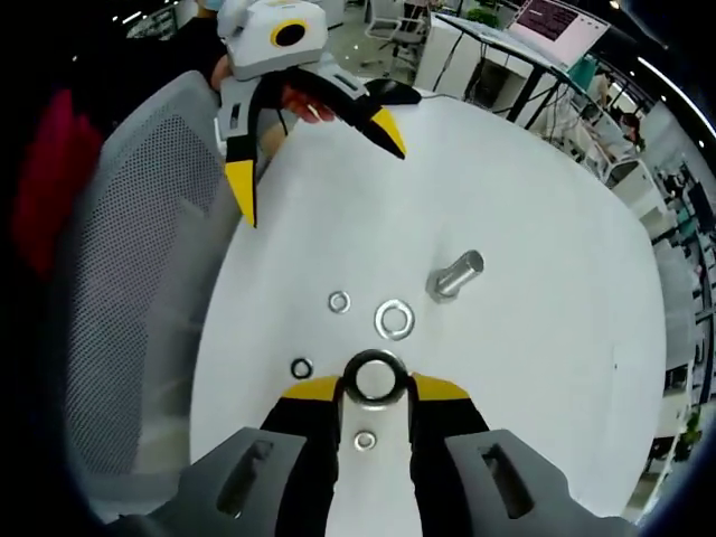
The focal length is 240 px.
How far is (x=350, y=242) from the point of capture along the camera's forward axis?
22.5 cm

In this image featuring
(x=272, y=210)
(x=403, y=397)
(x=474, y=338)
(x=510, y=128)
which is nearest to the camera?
(x=403, y=397)

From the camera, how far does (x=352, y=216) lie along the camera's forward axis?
0.235 meters

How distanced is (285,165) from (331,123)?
0.101 m

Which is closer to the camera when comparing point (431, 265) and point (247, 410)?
point (247, 410)

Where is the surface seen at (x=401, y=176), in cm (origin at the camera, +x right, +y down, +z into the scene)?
(4.1, -11.5, 26.0)

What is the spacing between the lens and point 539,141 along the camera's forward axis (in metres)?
0.353

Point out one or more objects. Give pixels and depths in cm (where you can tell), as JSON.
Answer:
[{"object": "grey mesh chair", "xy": [124, 281]}, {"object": "steel washer", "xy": [371, 377], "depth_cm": 18.7}, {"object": "large upright bolt", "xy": [458, 274], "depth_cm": 17.0}]

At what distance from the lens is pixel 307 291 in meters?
0.206

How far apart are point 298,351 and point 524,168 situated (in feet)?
1.369

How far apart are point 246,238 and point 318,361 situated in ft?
0.456

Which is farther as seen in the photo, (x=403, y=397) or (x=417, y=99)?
(x=417, y=99)

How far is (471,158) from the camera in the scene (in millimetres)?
289

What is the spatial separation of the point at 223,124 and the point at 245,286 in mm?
144

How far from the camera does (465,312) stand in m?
0.213

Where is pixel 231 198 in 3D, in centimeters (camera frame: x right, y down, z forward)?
(-15.5, -8.7, 23.3)

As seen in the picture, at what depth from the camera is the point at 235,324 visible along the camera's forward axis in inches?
7.43

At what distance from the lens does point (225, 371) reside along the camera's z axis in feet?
0.569
